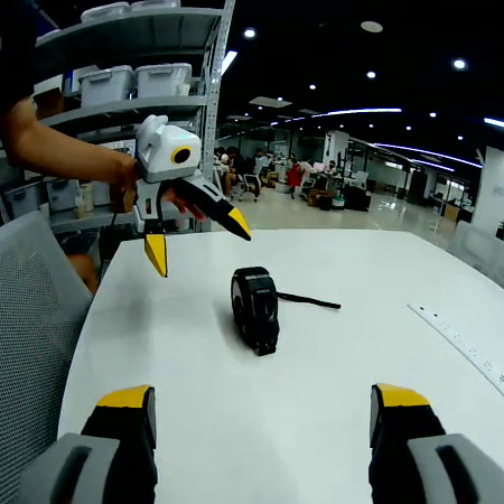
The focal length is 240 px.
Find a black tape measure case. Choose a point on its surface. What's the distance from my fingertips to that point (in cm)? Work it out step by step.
Where the fingertips would meet: pixel (275, 385), depth ≈ 12.5 cm
Black tape measure case: pixel (254, 299), depth ≈ 27.6 cm
Forward = object depth - fingertip depth = 27.6 - 12.5 = 15.1 cm
Right of the fingertips ≈ -2.0 cm
Down from the fingertips ≈ -3.6 cm
Total distance = √(forward² + right² + down²) = √(15.1² + (-2.0)² + (-3.6)²) = 15.7 cm
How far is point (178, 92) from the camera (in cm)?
81.6
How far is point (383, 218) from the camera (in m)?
4.296
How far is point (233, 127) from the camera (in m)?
5.502
